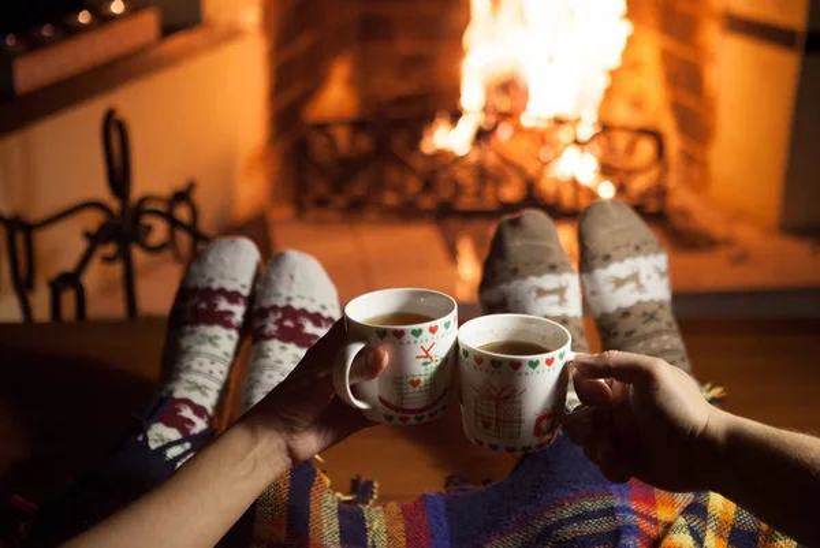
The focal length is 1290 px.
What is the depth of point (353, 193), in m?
2.240
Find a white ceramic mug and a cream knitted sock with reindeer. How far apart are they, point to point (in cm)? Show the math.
White ceramic mug: pixel (514, 383), depth ≈ 101.5 cm
Cream knitted sock with reindeer: pixel (629, 283), depth ≈ 140.0 cm
Offset in the image plane ≈ 17.3 cm
Depth offset = 140.0 - 101.5 = 38.5 cm
Distance = √(offset in the image plane² + depth offset²) = √(17.3² + 38.5²) = 42.2 cm
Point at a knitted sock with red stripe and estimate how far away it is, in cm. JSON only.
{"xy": [202, 339], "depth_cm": 135.0}
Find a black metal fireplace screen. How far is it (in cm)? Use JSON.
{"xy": [469, 179], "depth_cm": 220.2}
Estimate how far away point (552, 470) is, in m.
1.167
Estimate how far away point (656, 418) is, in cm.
100.2
